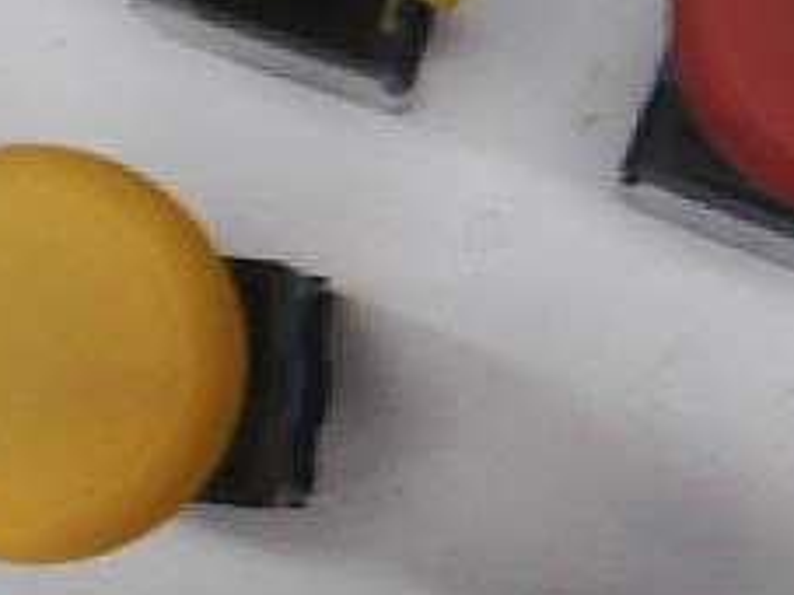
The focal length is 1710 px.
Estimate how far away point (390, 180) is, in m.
0.231
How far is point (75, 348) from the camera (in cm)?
15.5
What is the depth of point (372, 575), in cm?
23.0
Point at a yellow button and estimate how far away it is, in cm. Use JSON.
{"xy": [36, 344], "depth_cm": 15.5}
